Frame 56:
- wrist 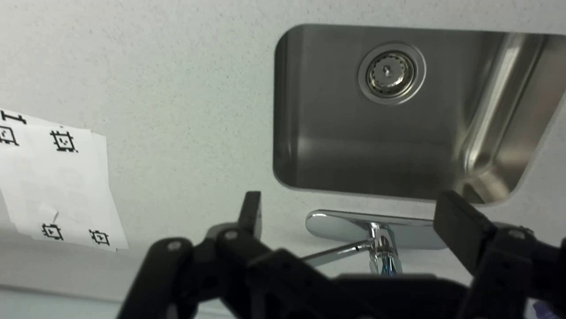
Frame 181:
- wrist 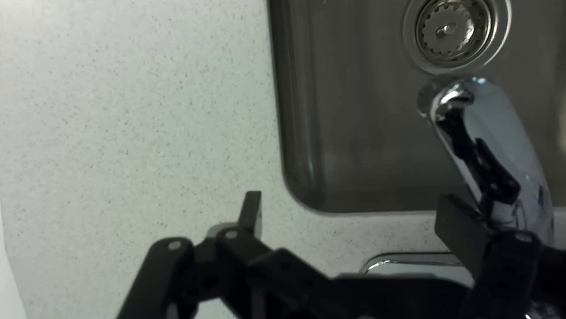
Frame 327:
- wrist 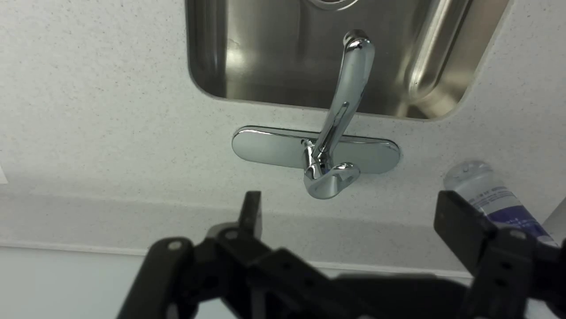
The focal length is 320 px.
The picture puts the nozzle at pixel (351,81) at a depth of 283 millimeters.
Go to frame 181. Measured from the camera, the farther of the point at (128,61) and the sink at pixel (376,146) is the sink at pixel (376,146).
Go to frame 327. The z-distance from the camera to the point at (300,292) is 82 millimeters.
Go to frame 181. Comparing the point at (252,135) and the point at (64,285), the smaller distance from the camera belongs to the point at (252,135).
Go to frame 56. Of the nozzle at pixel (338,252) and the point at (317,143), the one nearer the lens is the nozzle at pixel (338,252).
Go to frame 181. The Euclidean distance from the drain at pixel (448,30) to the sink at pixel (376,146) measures 158 millimeters.
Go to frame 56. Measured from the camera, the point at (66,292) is 603 millimeters away.
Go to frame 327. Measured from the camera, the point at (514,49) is 411 millimeters away.
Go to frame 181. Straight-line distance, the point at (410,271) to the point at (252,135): 177 millimeters.
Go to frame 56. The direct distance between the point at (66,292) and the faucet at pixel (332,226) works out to 505 millimeters.
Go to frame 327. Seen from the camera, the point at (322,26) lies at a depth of 540 millimeters.
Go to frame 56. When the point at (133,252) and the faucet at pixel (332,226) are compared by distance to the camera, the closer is the faucet at pixel (332,226).
